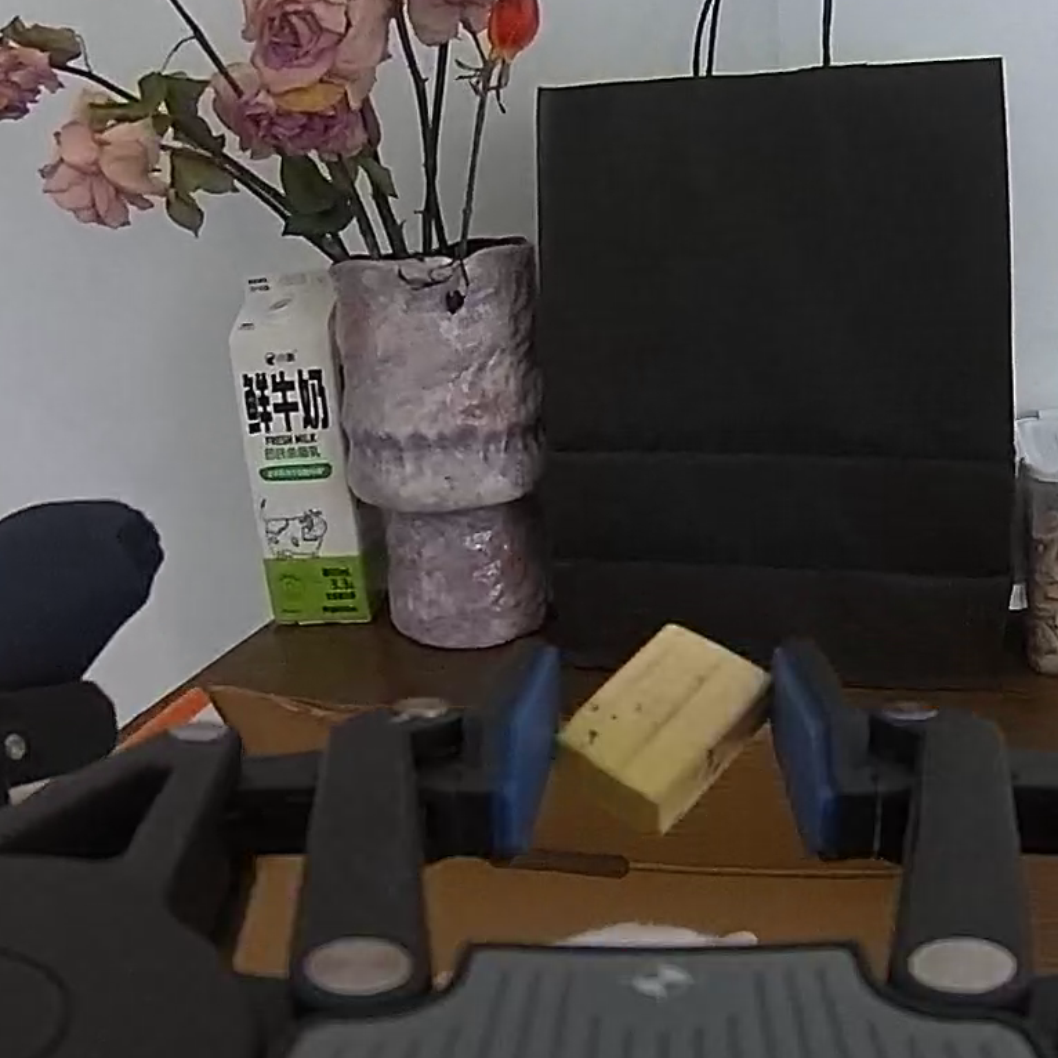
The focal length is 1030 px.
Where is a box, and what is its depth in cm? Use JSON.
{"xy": [321, 573], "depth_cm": 66.0}
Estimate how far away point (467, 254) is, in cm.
57.3
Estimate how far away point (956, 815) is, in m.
0.078
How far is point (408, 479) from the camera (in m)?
0.590
